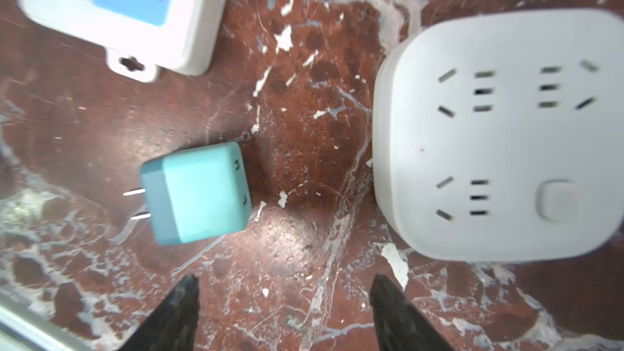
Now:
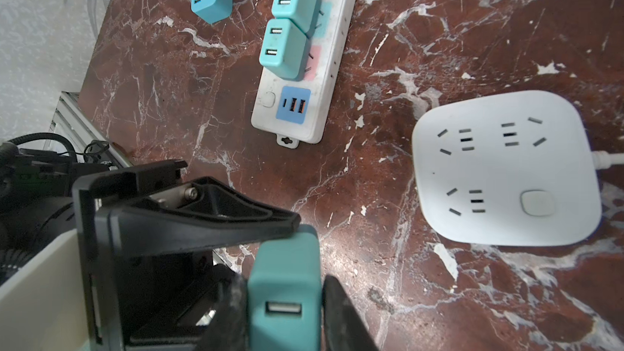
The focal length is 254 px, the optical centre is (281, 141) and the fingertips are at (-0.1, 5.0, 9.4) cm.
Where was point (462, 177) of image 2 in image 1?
[464, 157]
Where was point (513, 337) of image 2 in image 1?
[457, 344]
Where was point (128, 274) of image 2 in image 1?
out of view
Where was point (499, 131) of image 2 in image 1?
[535, 80]
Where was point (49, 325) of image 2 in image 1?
out of view
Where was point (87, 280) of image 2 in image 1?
out of view
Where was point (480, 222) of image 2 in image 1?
[478, 229]
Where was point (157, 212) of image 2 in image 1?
out of view
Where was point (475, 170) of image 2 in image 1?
[486, 147]
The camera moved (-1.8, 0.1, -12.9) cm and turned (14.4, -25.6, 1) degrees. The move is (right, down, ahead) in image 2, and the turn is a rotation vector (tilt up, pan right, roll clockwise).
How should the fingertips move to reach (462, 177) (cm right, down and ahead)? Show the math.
Match in image 1: (464, 157)
Lens distortion: small
Corrected for the turn = (464, 157) rotated by (-14.4, 25.6, -1) degrees = (779, 255)
Shift in x = 779 - 462 = 317 px
Pixels from centre = 779 - 281 = 498 px
Depth = (focal length * move right - pixels from centre * move ahead) / shift = (254 * (-1.8) - 498 * (-12.9)) / 317 = (-457.2 - (-6424.2)) / 317 = 5967 / 317 = 18.8 cm
Right of the camera ~ 13.4 cm
Down from the camera ~ 2.5 cm
Offset = (right, down, depth) - fingertips = (13.4, 2.5, 18.8) - (-0.1, 5.0, 9.4) = (13.5, -2.5, 9.4) cm
Would closing now pinch that exact spot? no
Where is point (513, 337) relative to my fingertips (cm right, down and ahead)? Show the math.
Match in image 1: (457, 344)
Lens distortion: small
Corrected for the turn = (457, 344) rotated by (-14.4, 25.6, -1) degrees = (963, 781)
Shift in x = 963 - 513 = 450 px
Pixels from centre = 963 - 281 = 682 px
Depth = (focal length * move right - pixels from centre * move ahead) / shift = (254 * (-1.8) - 682 * (-12.9)) / 450 = (-457.2 - (-8797.8)) / 450 = 8340.6 / 450 = 18.5 cm
Right of the camera ~ 17.0 cm
Down from the camera ~ 13.4 cm
Offset = (right, down, depth) - fingertips = (17.0, 13.4, 18.5) - (-0.1, 5.0, 9.4) = (17.1, 8.4, 9.1) cm
Would closing now pinch that exact spot? no
